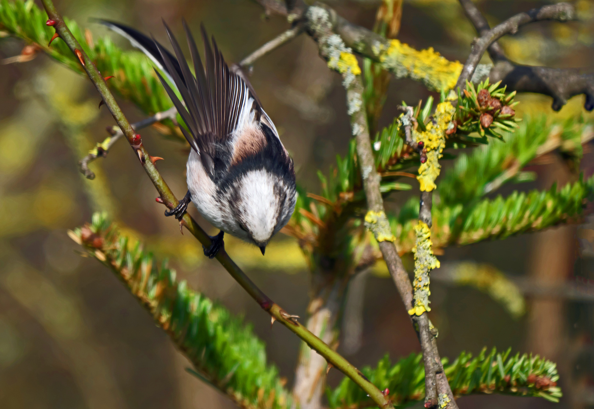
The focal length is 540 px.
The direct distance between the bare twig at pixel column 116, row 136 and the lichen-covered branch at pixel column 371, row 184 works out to 11.9 centimetres.
